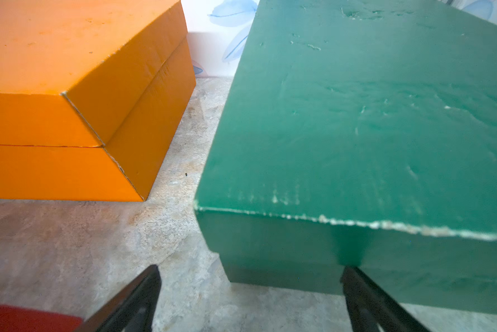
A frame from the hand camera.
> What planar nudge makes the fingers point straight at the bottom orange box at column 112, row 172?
4.9 inches left and 0.5 inches up.
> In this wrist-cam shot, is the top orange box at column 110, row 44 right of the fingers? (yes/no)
no
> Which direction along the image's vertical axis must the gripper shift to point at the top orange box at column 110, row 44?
Looks like up.
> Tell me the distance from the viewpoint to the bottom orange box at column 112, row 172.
The camera is 6.4 inches from the bottom orange box at column 112, row 172.
